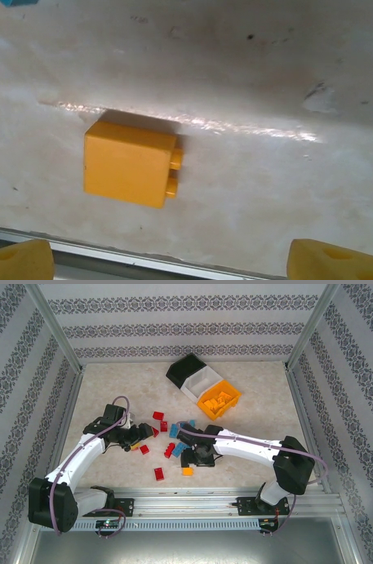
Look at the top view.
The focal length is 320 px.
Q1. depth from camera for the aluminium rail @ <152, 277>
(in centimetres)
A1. 19.7cm

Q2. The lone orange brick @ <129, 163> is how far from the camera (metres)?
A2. 0.139m

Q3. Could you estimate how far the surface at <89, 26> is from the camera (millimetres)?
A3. 130mm

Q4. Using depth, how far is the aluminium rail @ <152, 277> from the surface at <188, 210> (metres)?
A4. 0.063m

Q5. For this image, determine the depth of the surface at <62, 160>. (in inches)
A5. 6.3in

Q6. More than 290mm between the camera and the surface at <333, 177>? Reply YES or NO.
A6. NO

